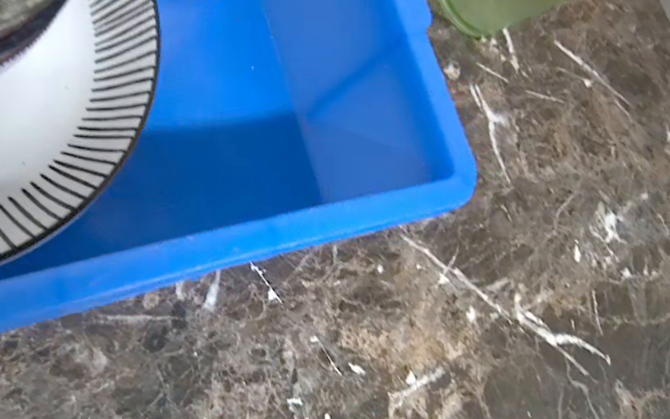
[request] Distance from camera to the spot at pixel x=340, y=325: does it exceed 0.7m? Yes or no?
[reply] no
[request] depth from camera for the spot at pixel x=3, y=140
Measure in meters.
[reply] about 0.212m
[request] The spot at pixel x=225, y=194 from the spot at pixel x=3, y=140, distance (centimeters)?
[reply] about 11.5cm
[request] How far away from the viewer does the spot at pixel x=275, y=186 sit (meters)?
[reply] about 0.313m
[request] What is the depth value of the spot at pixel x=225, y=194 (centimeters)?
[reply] about 29.5cm
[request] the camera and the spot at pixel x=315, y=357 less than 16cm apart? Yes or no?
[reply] no
